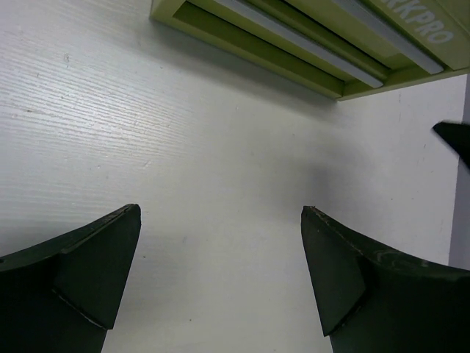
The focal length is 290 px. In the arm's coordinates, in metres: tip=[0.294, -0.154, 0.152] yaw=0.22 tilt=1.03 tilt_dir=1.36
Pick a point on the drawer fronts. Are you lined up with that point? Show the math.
Drawer fronts: at (308, 37)
Spot straight below the gripper: (137, 197)
Offset right in the picture ≈ 0.134 m
Offset up in the picture ≈ 0.152 m
Picture right, in the arm's axes = (cos(yaw), sin(yaw)) = (cos(0.22), sin(0.22)) = (0.976, 0.218)
Picture up, in the arm's axes = (-sin(yaw), cos(yaw)) = (-0.218, 0.976)
Move = offset right × picture right + offset up × picture up = 0.134 × (0.976, 0.218) + 0.152 × (-0.218, 0.976) = (0.098, 0.178) m
Target = tip + move = (0.294, -0.154) + (0.098, 0.178) = (0.392, 0.024) m
Length of the move = √(0.098² + 0.178²) = 0.203 m
Lined up (within 0.02 m)? 0.203 ≥ 0.02, so no
